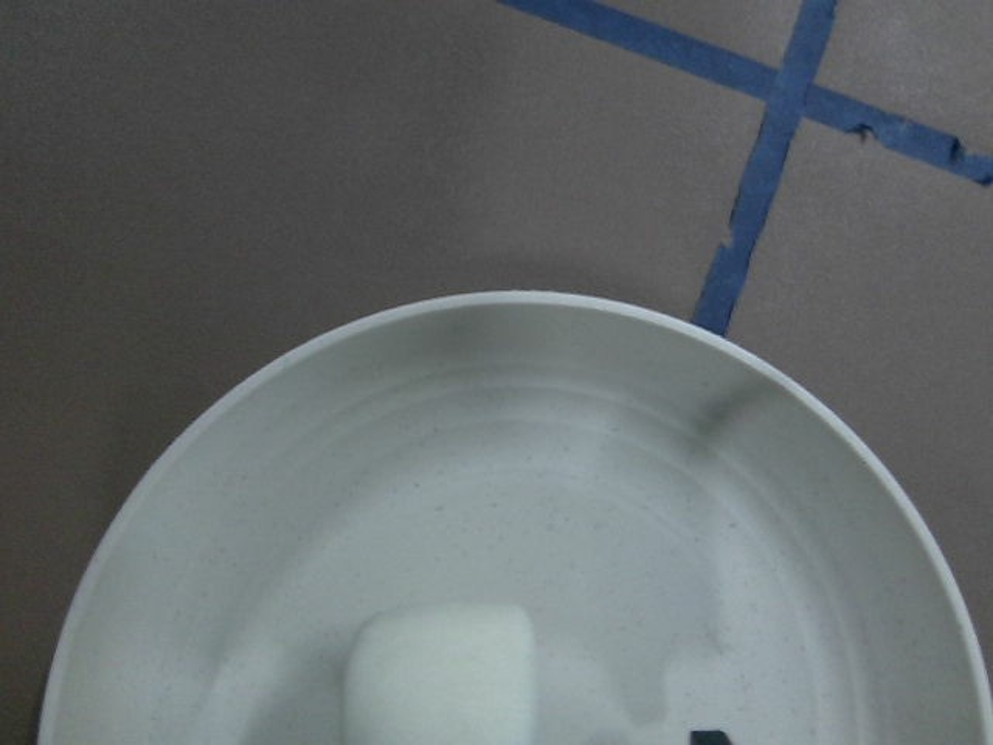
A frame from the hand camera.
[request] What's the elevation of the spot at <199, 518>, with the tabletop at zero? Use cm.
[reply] 1.7 cm
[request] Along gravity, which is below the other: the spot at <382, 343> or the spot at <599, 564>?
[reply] the spot at <599, 564>
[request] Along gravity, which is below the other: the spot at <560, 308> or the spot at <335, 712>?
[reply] the spot at <335, 712>
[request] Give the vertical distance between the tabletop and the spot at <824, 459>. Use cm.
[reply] 2.0 cm
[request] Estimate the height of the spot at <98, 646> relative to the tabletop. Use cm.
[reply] 2.5 cm
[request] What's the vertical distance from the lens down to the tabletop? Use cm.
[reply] 18.6 cm
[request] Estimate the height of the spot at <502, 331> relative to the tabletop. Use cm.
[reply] 2.0 cm
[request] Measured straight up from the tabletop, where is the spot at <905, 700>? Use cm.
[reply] 1.5 cm
